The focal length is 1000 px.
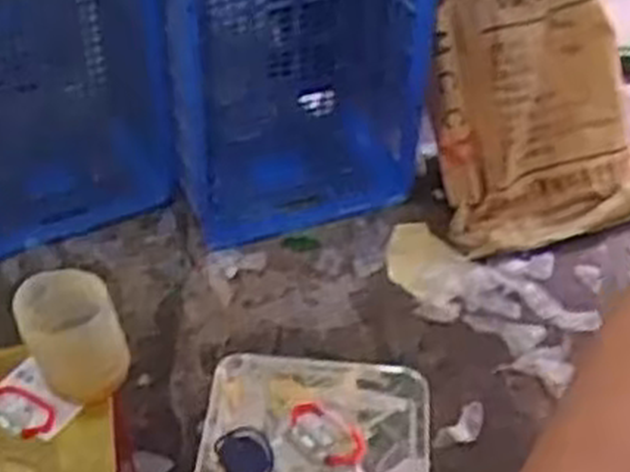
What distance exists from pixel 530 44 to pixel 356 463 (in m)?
1.10

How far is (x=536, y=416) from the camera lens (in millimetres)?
1606

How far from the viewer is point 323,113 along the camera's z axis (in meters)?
2.10

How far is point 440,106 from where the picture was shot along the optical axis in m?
1.96

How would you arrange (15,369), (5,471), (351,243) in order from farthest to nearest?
(351,243)
(15,369)
(5,471)

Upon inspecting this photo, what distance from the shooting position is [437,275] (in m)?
1.83

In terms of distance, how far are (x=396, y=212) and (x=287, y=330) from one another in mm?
400

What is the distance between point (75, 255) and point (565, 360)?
0.85 metres

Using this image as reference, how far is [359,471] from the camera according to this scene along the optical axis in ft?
3.50

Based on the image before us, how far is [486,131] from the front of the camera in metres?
1.93

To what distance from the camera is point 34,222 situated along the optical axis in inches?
74.01

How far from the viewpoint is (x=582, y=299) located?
1.78 meters

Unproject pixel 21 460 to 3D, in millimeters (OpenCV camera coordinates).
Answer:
(-320, 246, 1049)

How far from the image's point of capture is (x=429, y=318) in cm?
174.0

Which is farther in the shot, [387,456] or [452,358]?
[452,358]

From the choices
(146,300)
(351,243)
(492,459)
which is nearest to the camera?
(492,459)

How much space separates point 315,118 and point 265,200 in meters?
0.27

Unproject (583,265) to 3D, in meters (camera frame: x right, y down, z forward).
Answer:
(0.470, 0.054, 1.853)

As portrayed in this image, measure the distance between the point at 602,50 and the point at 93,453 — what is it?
4.635 ft

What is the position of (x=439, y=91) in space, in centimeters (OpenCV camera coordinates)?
(23.1, -27.3, 195.6)

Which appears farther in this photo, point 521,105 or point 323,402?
point 521,105

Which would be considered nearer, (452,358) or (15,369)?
(15,369)

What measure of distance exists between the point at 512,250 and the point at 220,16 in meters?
0.71
